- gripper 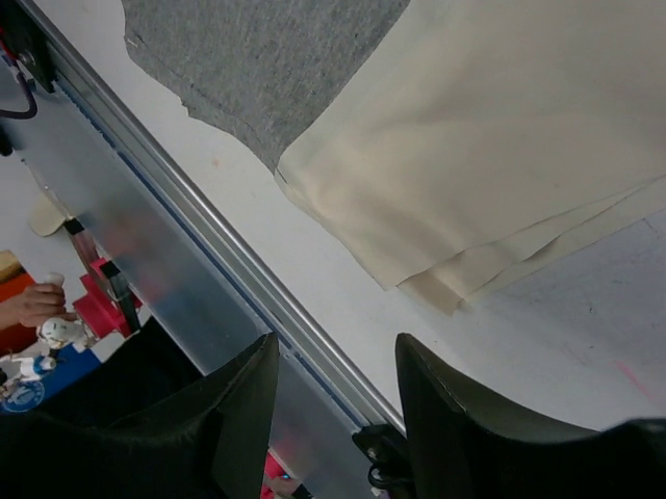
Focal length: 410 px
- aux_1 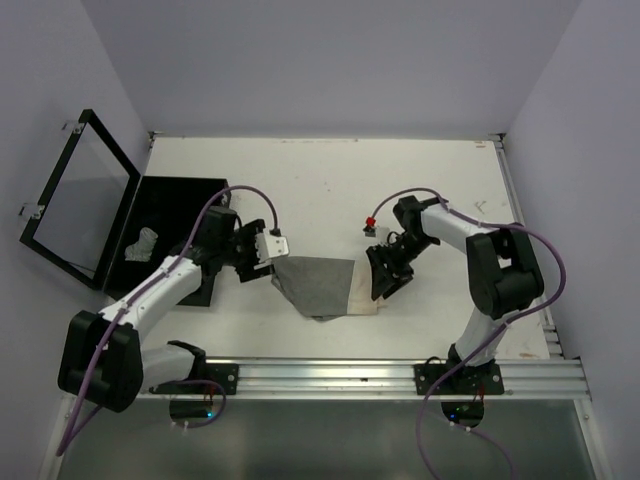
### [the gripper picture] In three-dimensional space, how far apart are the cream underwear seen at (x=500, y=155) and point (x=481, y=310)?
I'd say 69 millimeters.

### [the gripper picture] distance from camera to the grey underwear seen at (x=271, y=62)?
Estimated at 168 millimeters.

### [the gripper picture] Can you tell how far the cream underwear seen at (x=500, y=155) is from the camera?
Estimated at 122 millimeters.

